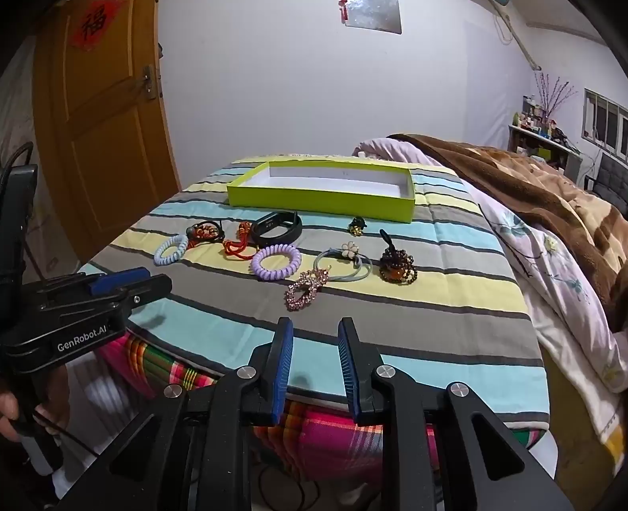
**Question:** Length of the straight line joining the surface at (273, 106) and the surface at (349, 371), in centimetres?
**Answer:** 147.6 centimetres

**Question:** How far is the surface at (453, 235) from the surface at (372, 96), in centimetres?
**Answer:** 141.2 centimetres

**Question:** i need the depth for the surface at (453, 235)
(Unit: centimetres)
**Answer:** 27.3 centimetres

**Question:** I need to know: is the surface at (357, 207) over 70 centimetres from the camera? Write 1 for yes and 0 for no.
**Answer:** 0

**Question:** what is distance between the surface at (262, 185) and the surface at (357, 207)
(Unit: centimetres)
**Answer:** 21.6 centimetres

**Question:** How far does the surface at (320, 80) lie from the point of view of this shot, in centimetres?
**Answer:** 117.0 centimetres

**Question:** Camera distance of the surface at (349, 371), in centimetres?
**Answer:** 8.3 centimetres

